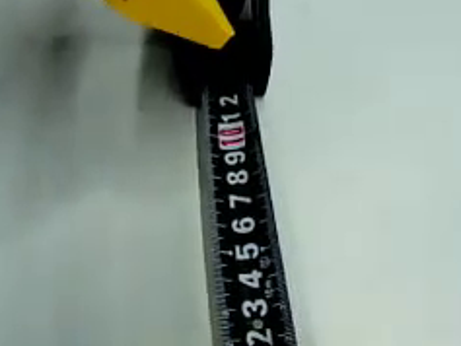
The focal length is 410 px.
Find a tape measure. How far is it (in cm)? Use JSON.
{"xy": [249, 304], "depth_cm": 12.6}
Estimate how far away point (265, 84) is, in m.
0.18
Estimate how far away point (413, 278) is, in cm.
14.0
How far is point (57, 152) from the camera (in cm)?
18.1
